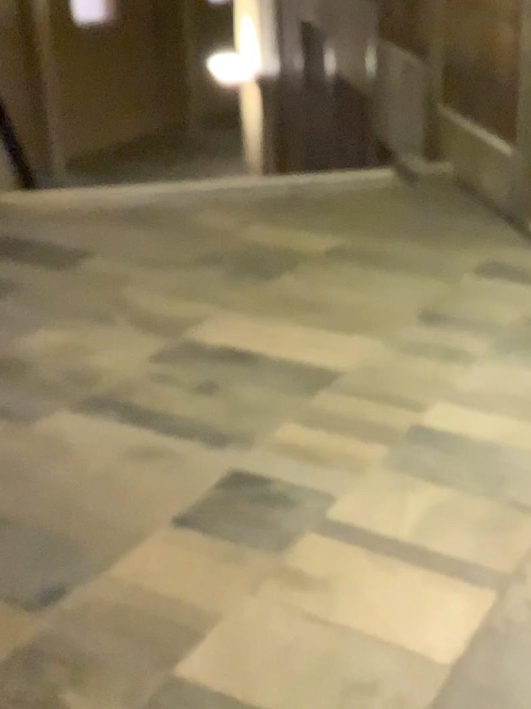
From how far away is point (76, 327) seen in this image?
358cm

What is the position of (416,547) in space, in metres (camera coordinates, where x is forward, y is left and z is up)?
(2.37, -0.33, -0.41)

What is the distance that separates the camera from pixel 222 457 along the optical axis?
109 inches

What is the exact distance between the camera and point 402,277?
387 cm

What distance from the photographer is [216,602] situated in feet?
7.32

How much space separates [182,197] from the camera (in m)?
4.94

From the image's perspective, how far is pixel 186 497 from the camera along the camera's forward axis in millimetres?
2601

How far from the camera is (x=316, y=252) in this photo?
13.7 ft

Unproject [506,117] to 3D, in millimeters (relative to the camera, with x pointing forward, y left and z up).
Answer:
(4335, -986, 966)

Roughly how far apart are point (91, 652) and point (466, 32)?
10.8 feet

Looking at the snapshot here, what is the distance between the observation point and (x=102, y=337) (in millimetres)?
3496

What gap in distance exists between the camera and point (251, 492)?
2605mm

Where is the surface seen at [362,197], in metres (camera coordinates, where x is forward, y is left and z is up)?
(4.81, -0.43, 0.70)
